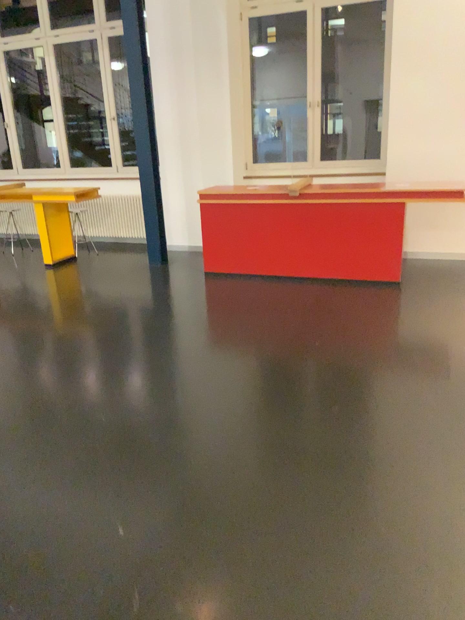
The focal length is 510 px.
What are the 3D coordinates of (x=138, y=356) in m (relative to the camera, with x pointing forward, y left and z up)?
(3.55, 0.65, -0.37)

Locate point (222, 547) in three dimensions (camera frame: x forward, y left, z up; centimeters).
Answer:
(188, 3, -89)

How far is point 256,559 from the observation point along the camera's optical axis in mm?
1818

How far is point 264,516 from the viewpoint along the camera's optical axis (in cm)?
203

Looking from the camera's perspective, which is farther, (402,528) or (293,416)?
(293,416)

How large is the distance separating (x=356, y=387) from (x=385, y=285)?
2.09 metres

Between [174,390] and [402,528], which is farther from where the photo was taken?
[174,390]

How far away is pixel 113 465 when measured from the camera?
2.39 meters

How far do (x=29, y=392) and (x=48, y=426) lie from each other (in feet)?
1.51

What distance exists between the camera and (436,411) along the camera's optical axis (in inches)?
106

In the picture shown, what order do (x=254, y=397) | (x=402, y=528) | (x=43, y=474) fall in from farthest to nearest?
(x=254, y=397) → (x=43, y=474) → (x=402, y=528)

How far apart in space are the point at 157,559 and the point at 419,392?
174 cm

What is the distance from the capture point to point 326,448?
2.43 m

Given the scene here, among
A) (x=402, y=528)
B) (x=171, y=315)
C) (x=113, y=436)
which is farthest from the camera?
(x=171, y=315)

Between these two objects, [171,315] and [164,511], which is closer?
[164,511]

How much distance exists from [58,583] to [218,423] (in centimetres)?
111

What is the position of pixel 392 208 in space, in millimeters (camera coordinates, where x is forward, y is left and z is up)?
(4645, -1454, 857)

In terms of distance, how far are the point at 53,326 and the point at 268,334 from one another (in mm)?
1749

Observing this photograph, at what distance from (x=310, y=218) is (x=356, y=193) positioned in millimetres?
485

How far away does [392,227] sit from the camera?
185 inches

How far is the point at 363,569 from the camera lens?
1759 mm

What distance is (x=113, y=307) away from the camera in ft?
14.8

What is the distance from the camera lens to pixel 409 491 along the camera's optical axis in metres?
2.12
